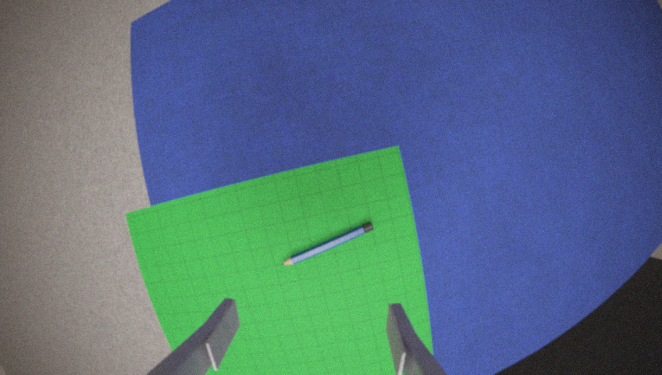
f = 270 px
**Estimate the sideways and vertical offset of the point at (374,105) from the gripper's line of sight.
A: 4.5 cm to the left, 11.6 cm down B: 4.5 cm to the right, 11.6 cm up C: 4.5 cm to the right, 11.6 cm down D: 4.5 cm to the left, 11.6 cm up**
B: 4.5 cm to the right, 11.6 cm up

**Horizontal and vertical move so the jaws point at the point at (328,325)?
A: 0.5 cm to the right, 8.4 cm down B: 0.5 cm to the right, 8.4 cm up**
A: 0.5 cm to the right, 8.4 cm down

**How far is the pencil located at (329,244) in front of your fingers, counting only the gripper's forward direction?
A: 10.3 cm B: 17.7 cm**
A: 10.3 cm

